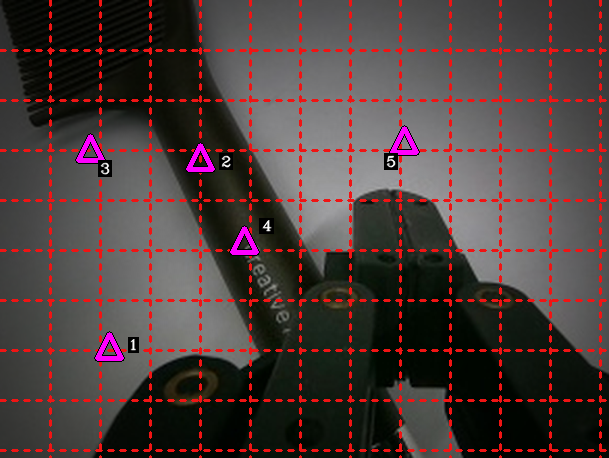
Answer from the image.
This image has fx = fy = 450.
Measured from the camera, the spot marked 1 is 105 mm away.
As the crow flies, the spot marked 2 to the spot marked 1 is 46 mm.
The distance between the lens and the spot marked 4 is 88 mm.
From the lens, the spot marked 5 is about 122 mm away.
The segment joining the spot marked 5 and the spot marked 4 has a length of 58 mm.
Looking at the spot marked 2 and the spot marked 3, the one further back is the spot marked 3.
